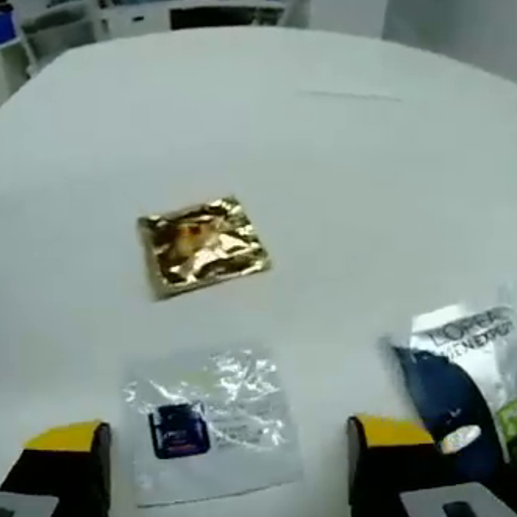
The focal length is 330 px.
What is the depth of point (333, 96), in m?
0.350
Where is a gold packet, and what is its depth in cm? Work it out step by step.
Position in the image: (203, 244)
Opposite edges: (148, 259), (255, 232)
Size in pixels = √((255 − 148)² + (259 − 232)²) = 110 px
True size ≈ 6.3 cm
Distance = focal length × true size / size in pixels = 330 × 6.3 / 110 = 18.9 cm
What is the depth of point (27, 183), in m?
0.240
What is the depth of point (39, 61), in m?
1.304
